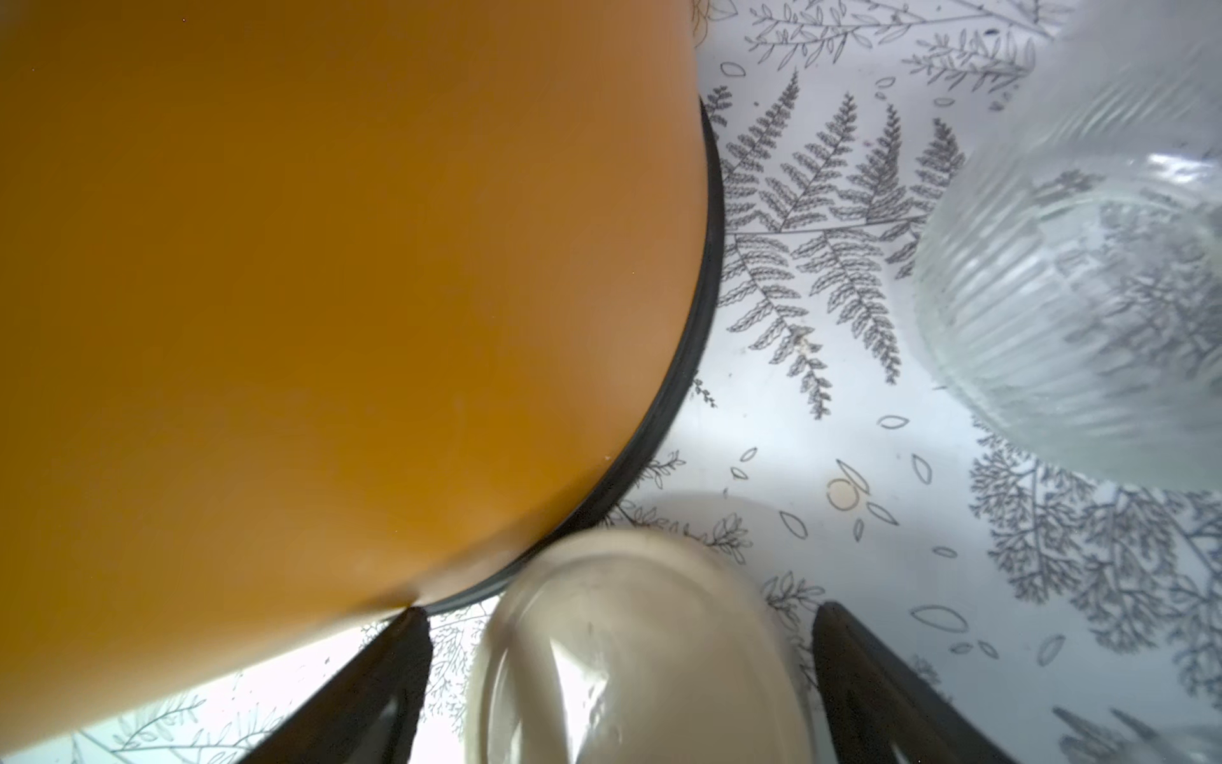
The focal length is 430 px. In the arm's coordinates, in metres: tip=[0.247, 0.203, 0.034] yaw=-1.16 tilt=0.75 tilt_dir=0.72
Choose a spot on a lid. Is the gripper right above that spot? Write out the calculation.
Lid: at (634, 661)
Going straight down, the gripper lands at: (627, 621)
Gap right in the image ~ 0.002 m
Gap up in the image ~ -0.008 m
Image right, in the arm's axes = (cos(yaw), sin(yaw)) = (cos(-1.16), sin(-1.16)) = (0.399, -0.917)
Image up, in the arm's axes = (-sin(yaw), cos(yaw)) = (0.917, 0.399)
Move = gap right * image right + gap up * image up = 0.002 * (0.399, -0.917) + (-0.008) * (0.917, 0.399) = (-0.007, -0.005) m
Target = tip + move = (0.247, 0.203) + (-0.007, -0.005) = (0.240, 0.198) m
Length of the move = sqrt((-0.007)**2 + (-0.005)**2) = 0.009 m
Lined up (within 0.02 m)? 0.009 < 0.02, so yes
